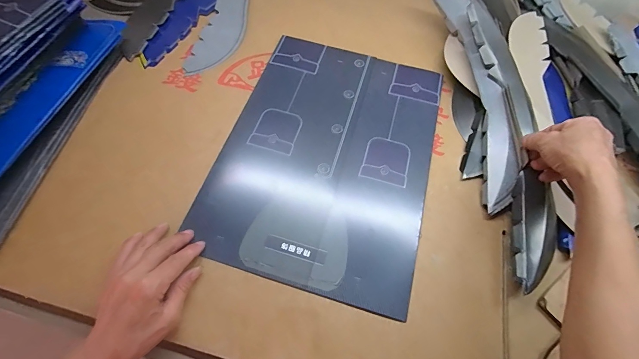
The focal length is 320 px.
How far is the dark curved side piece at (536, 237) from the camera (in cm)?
37.7
